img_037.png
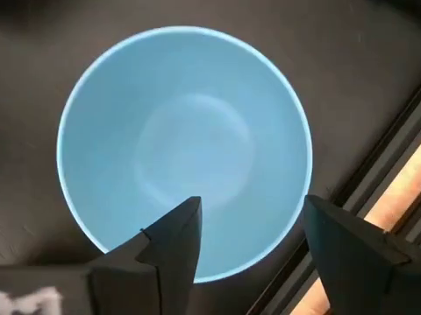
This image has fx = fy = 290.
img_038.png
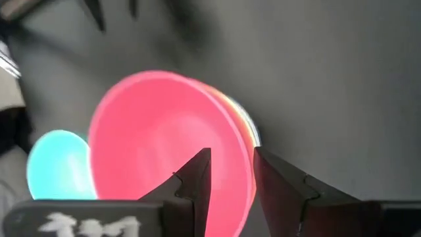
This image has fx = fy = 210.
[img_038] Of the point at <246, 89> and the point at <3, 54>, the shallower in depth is the point at <246, 89>.
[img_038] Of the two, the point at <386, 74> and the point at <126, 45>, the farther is the point at <126, 45>.
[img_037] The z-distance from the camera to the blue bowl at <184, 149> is 23.7 centimetres.
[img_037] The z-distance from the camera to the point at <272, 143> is 20.4 centimetres.
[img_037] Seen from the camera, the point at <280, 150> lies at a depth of 19.4 centimetres.
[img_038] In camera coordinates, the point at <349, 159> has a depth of 30.8 centimetres.
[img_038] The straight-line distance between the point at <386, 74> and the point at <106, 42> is 48.0 centimetres.
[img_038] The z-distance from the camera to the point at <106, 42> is 42.3 centimetres.
